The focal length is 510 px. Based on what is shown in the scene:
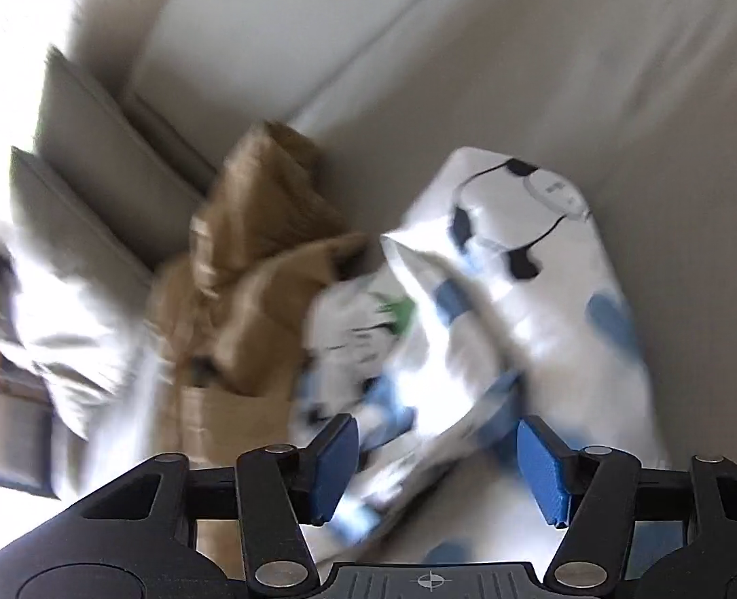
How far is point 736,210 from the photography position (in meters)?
0.17

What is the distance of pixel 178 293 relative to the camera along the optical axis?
1.938 ft

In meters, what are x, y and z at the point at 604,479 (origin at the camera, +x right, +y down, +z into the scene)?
(0.040, 0.031, 0.075)

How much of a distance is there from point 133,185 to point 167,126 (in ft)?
0.39

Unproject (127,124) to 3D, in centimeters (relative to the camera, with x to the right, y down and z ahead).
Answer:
(-43.9, -31.1, 79.5)

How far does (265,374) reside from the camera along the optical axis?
0.35m

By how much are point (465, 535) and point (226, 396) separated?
8.78 inches

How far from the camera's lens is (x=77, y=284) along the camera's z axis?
820 millimetres

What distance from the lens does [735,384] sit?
143mm

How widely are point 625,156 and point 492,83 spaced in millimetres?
143

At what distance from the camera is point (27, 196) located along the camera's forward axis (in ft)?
2.50

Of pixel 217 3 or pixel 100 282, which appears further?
pixel 100 282

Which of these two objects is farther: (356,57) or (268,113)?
(268,113)

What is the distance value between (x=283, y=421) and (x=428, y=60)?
32.5cm

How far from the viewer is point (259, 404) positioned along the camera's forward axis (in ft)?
1.16

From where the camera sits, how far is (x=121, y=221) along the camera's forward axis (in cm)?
85.1

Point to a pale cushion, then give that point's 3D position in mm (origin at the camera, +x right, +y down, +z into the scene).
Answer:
[80,265], at (-520, -64, 801)

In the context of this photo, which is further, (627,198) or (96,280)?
(96,280)
